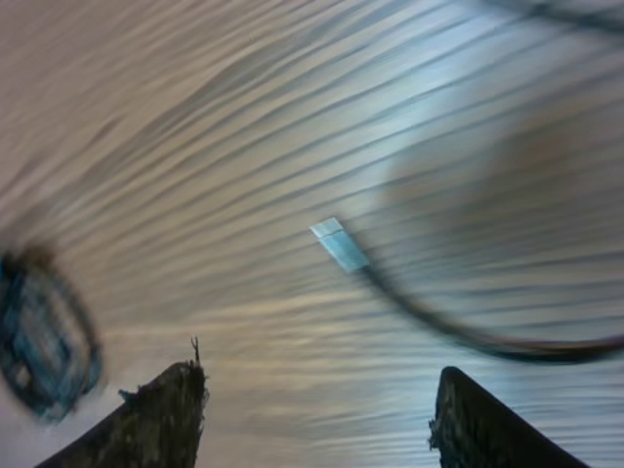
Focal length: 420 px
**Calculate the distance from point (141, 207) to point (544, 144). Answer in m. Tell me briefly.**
The real-world distance between point (141, 207) and point (544, 144) is approximately 0.205 m.

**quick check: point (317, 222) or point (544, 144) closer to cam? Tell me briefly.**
Depth-wise, of point (317, 222) and point (544, 144), the nearer is point (544, 144).

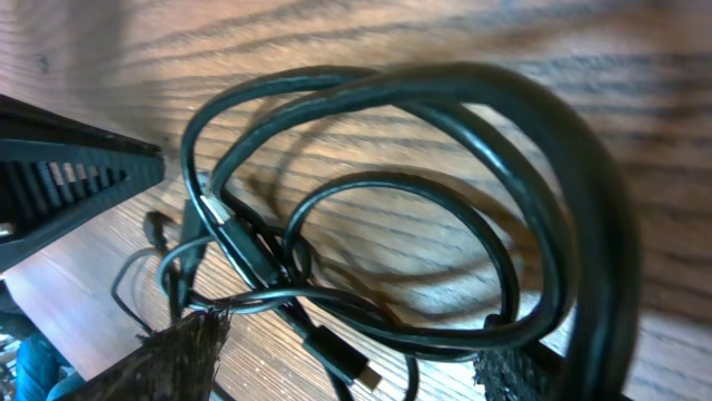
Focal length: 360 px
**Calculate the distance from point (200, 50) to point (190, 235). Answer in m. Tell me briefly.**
The real-world distance between point (200, 50) and point (190, 235) is approximately 0.080 m.

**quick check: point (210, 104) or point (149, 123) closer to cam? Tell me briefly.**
Depth-wise, of point (210, 104) and point (149, 123), the nearer is point (210, 104).

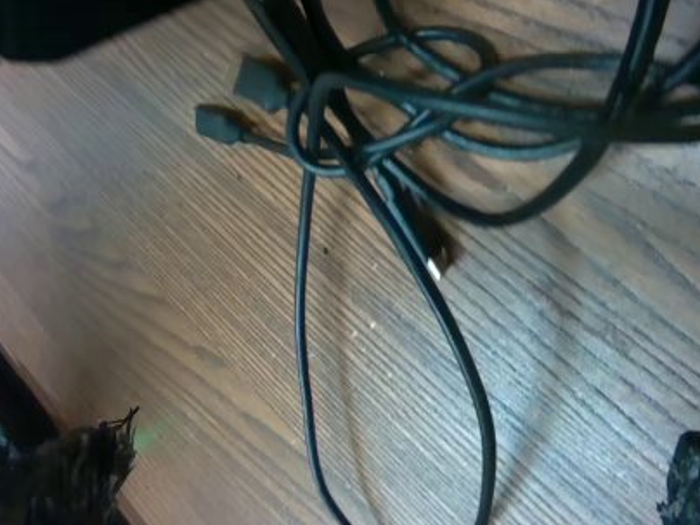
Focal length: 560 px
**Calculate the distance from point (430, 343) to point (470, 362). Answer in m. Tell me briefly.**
The real-world distance between point (430, 343) and point (470, 362) is approximately 0.017 m.

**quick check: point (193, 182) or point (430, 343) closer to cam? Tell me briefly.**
Depth-wise, of point (193, 182) and point (430, 343), the nearer is point (430, 343).

